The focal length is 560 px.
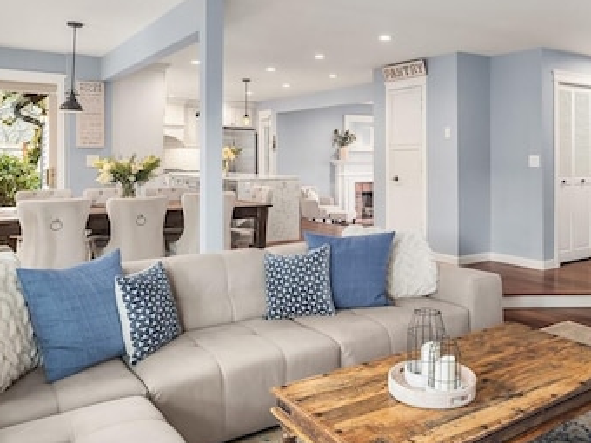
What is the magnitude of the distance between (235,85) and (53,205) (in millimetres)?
5393

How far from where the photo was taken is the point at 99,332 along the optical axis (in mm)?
2499

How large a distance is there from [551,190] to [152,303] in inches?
187

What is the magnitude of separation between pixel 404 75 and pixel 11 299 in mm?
5428

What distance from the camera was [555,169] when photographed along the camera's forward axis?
19.1 ft

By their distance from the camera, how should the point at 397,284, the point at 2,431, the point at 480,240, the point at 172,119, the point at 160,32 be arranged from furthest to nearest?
the point at 172,119
the point at 480,240
the point at 160,32
the point at 397,284
the point at 2,431

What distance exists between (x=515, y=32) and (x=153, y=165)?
3.63m

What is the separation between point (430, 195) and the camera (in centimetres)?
649

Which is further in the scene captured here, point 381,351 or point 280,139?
point 280,139

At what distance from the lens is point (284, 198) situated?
8.72 metres

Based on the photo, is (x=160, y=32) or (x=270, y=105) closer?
(x=160, y=32)

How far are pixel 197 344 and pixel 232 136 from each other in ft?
29.4

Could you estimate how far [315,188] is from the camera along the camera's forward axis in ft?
38.3

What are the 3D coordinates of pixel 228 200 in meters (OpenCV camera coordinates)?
(-0.56, -0.18, 4.96)

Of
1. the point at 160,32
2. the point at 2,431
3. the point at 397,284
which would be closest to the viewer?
the point at 2,431

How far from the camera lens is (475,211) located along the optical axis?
626cm

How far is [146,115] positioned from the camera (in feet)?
24.6

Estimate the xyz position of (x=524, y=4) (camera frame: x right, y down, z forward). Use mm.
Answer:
(1794, -1707, 4156)

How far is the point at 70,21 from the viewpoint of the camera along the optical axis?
537 centimetres

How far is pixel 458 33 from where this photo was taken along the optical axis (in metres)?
5.19

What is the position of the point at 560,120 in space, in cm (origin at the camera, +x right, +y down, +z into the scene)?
(295, -113, 585)

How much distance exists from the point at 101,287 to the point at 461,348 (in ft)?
5.34

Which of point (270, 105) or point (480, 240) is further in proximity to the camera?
point (270, 105)
